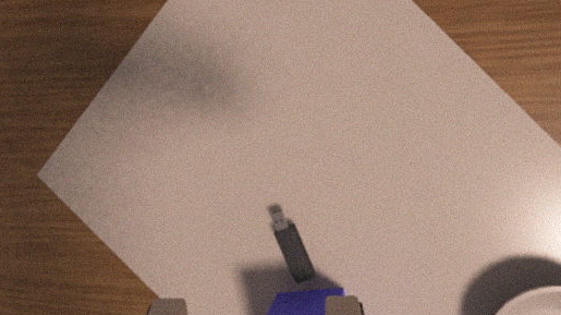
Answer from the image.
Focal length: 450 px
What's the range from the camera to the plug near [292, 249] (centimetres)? approximately 29.4 centimetres
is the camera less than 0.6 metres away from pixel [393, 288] yes
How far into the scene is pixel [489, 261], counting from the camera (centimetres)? approximately 27.6 centimetres
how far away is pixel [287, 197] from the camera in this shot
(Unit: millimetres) approximately 299 millimetres
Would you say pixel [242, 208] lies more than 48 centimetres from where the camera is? no
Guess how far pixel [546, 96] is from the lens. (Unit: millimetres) approximately 253 millimetres
